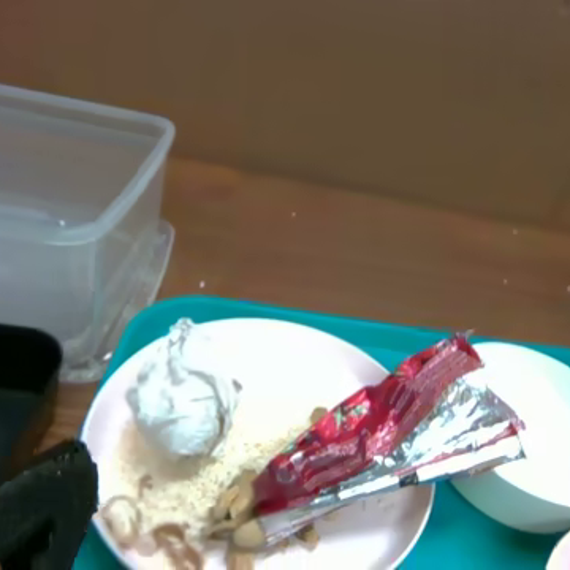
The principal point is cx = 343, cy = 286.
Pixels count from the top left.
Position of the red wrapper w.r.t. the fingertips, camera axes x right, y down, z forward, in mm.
9, 34, 144
